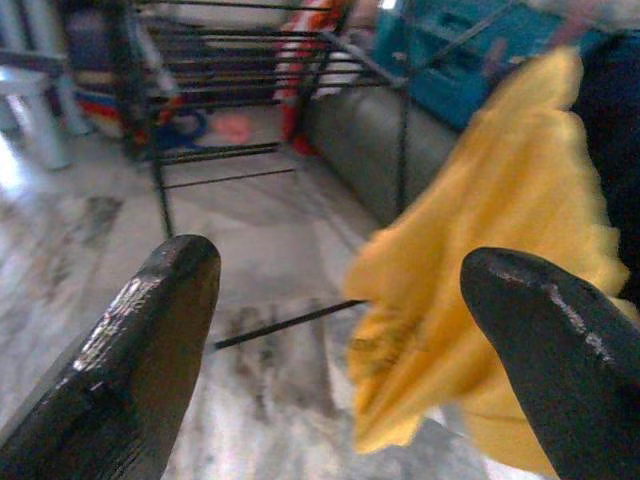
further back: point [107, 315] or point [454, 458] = point [454, 458]
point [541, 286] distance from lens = 7 centimeters
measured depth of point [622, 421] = 6 centimeters
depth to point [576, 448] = 7 centimeters
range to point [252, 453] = 73 centimeters
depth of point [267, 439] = 75 centimeters
